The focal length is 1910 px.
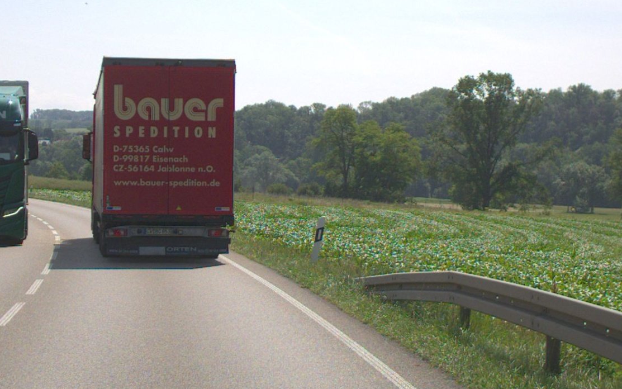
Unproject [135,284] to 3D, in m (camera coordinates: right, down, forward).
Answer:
(-2.60, 1.33, 28.32)

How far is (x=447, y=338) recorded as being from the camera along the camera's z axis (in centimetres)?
1718

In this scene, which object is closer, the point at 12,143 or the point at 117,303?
the point at 117,303

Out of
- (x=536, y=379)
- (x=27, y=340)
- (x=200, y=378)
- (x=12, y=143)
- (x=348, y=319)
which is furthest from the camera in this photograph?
(x=12, y=143)

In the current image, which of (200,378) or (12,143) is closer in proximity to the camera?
(200,378)

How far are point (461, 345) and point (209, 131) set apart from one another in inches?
780

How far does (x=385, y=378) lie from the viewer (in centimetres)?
1503

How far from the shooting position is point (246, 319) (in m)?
21.3

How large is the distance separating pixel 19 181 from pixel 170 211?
12019mm

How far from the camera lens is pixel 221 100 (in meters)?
36.0

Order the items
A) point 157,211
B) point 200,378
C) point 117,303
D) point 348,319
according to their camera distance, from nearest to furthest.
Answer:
point 200,378 < point 348,319 < point 117,303 < point 157,211

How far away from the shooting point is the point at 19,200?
47.1m

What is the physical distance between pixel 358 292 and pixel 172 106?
12.0 metres

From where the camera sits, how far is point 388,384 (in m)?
14.5

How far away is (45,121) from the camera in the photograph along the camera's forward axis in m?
50.0

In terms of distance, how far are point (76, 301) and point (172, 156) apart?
11911 millimetres

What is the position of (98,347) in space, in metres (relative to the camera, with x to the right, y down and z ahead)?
(-1.98, 1.41, 17.71)

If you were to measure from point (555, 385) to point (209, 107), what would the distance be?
23259 mm

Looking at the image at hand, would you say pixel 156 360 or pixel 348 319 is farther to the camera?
pixel 348 319

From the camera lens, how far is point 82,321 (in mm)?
20841

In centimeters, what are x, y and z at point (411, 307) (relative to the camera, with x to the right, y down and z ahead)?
(112, 124, 2129)

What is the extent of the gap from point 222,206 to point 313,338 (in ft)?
57.2

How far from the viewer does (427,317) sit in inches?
762
